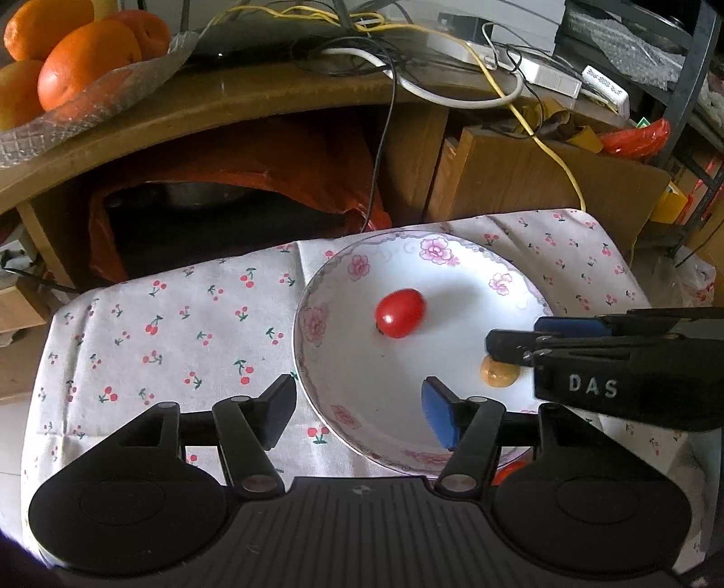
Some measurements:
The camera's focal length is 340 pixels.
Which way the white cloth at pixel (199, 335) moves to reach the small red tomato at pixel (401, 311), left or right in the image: right.
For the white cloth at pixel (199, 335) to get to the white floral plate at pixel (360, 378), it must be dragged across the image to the right.
